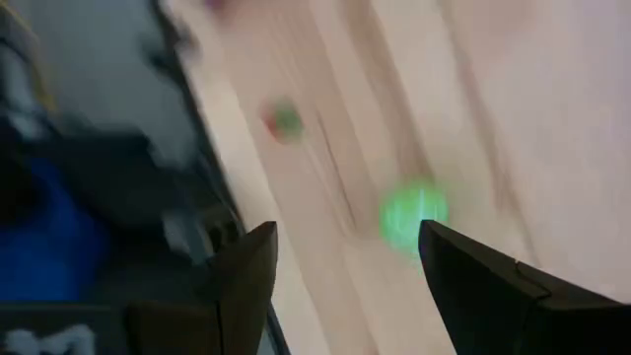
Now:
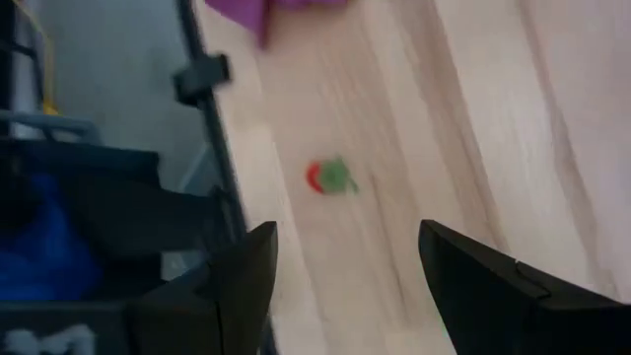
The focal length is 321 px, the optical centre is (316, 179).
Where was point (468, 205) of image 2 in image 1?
[397, 134]
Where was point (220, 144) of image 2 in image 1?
[195, 109]
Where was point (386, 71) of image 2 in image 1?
[323, 28]
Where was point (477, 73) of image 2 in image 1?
[395, 21]
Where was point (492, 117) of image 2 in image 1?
[409, 58]
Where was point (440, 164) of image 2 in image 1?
[372, 102]
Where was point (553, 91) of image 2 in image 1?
[455, 29]
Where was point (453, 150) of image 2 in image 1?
[381, 89]
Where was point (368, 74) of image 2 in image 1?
[308, 33]
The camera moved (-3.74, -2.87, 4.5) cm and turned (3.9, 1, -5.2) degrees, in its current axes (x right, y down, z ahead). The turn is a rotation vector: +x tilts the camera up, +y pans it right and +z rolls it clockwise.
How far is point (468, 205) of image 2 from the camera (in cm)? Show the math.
Match in image 1: (397, 134)
Lens distortion: small
Without the rotation = (397, 134) rotated by (-3.9, -1, 5.2) degrees = (393, 163)
Shift in x = 393 − 468 = -75 px
Pixels from centre = 393 − 316 = 77 px
Depth = (focal length × move right − pixels from centre × move ahead) ÷ shift = (321 × (-3.74) − 77 × 4.5) ÷ (-75) = (-1200.54 − 346.5) ÷ (-75) = -1547.04 ÷ (-75) = 20.6 cm
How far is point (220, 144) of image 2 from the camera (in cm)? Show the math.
Match in image 1: (195, 109)
Lens distortion: small
Without the rotation = (195, 109) rotated by (-3.9, -1, 5.2) degrees = (196, 120)
Shift in x = 196 − 220 = -24 px
Pixels from centre = 196 − 316 = -120 px
Depth = (focal length × move right − pixels from centre × move ahead) ÷ shift = (321 × (-3.74) − (-120) × 4.5) ÷ (-24) = (-1200.54 − (-540)) ÷ (-24) = -660.54 ÷ (-24) = 27.5 cm
